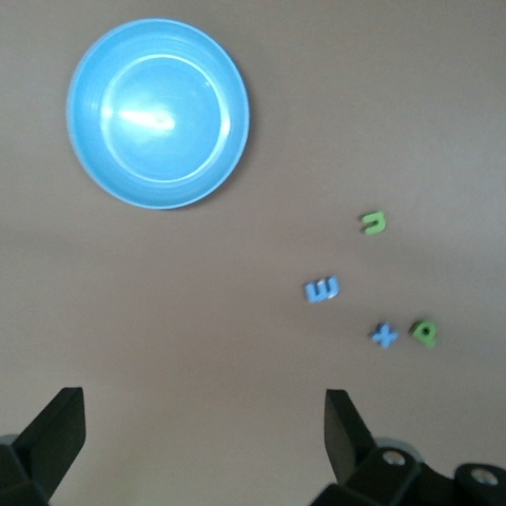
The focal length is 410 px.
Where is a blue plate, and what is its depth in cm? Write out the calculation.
Pixel: (159, 113)
Endpoints: (67, 113), (248, 113)
Span in pixels = 248 - 67 = 181 px
Actual span ≈ 19.7 cm
Distance from the camera = focal length × actual span / span in pixels = 410 × 19.7 / 181 = 44.6 cm
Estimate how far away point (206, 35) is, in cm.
42.2
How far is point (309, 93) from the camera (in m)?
0.456
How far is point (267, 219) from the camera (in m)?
0.487
